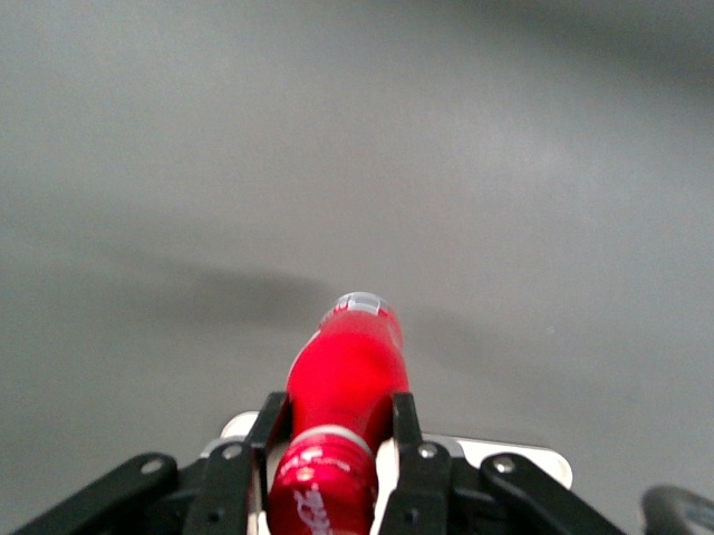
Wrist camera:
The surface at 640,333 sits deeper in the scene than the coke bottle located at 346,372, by 29.4cm.
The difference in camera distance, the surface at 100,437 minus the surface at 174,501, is 33.9cm.
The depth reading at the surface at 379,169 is 38.1cm.
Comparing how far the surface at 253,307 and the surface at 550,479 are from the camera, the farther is the surface at 253,307.
